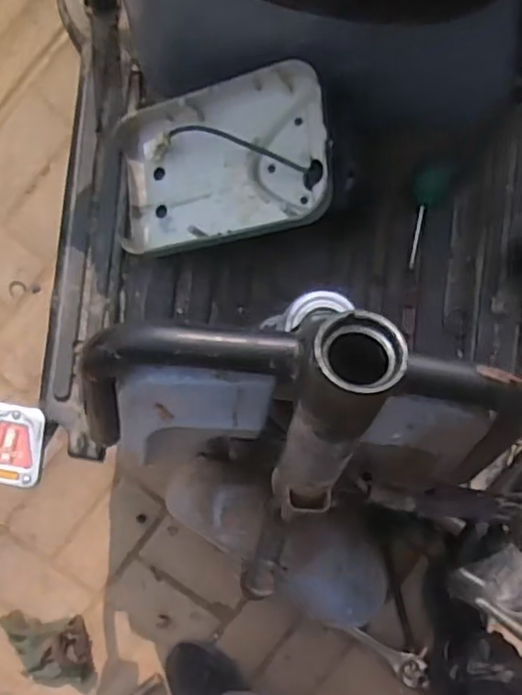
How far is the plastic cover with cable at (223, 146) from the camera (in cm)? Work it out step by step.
Endpoints: (126, 179), (329, 137)
Physical size ≈ 22.8 cm
Size in pixels = sqrt((329 - 126)^2 + (179 - 137)^2) = 207 px
Focal length ≈ 640 px
Distance = focal length * physical size / size in pixels = 640 * 22.8 / 207 = 70.5 cm
